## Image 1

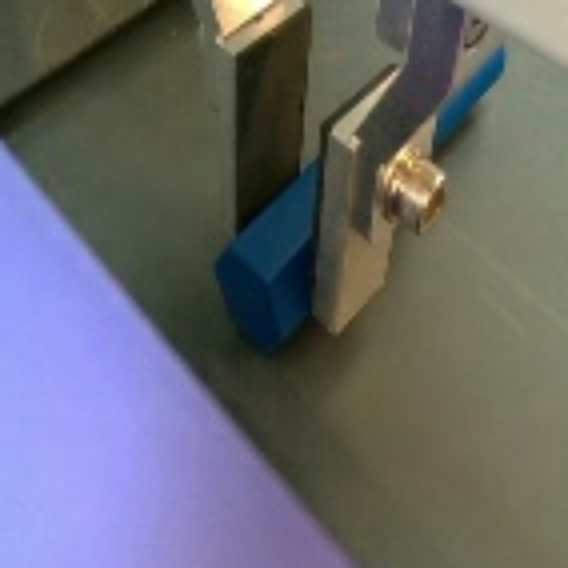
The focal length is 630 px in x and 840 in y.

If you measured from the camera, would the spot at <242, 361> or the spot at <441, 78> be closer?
The spot at <441, 78>.
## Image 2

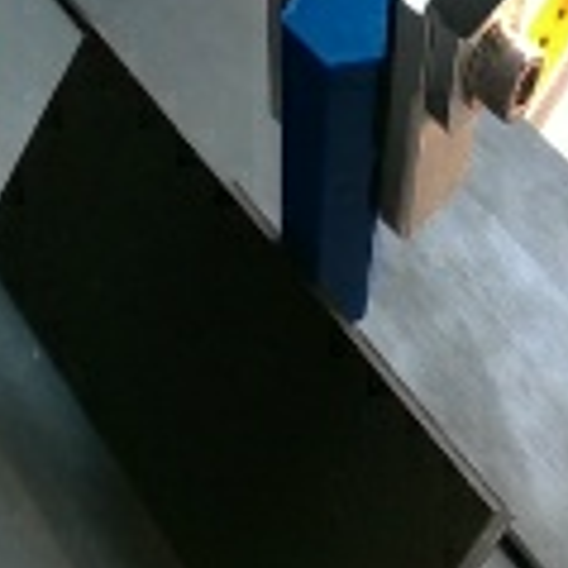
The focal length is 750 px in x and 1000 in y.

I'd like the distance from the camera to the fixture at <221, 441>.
5.9 in.
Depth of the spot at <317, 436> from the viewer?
5.5 in.
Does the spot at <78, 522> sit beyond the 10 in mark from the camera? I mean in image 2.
Nope.
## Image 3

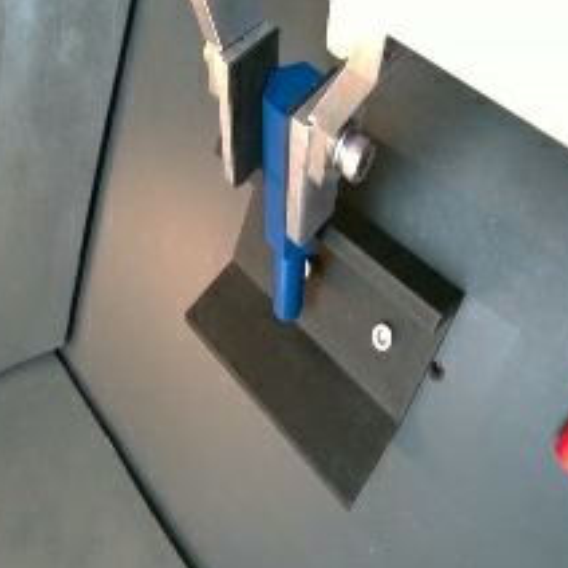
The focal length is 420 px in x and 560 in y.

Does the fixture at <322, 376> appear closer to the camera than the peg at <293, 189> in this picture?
Nope.
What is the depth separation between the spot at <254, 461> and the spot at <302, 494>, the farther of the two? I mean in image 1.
2.2 in.
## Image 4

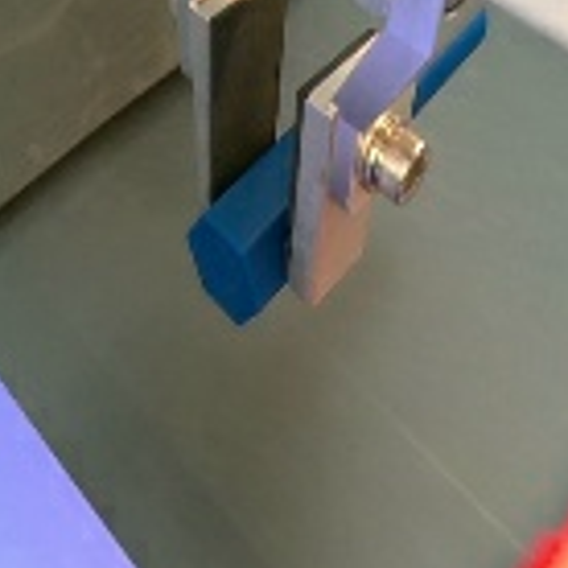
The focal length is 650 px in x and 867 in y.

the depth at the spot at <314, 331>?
9.2 in.
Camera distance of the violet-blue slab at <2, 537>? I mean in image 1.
2.7 in.
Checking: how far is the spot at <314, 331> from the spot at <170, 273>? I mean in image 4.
2.2 in.
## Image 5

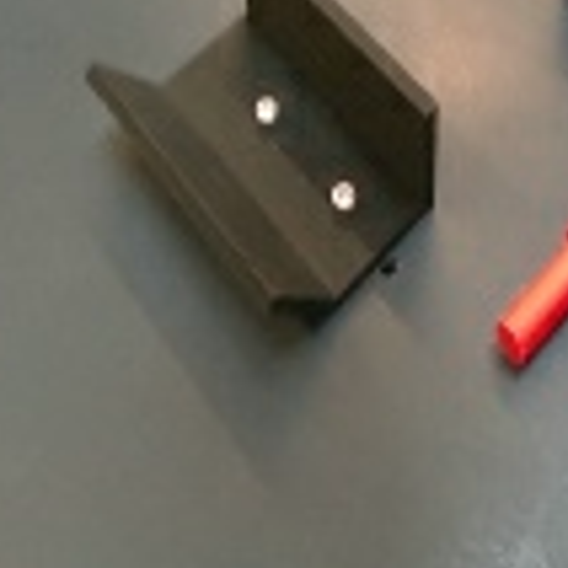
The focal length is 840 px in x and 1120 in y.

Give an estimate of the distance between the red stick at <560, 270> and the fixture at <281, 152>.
4.9 in.
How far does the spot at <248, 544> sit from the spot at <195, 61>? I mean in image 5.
6.8 in.
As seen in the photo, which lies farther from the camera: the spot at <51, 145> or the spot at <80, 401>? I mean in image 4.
The spot at <51, 145>.
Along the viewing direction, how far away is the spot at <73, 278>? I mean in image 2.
6.6 in.
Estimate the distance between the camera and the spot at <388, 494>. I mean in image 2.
5.3 in.
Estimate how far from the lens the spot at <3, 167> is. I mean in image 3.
12.4 in.
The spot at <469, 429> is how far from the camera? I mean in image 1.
5.6 in.
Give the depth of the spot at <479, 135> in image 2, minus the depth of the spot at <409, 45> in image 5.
3.3 in.
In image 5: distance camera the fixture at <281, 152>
14.4 in.
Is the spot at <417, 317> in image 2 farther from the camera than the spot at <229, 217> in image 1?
Yep.
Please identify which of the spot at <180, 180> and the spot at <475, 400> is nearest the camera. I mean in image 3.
The spot at <475, 400>.
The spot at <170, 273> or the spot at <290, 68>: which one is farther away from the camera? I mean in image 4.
The spot at <290, 68>.
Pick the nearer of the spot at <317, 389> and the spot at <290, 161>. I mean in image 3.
The spot at <290, 161>.
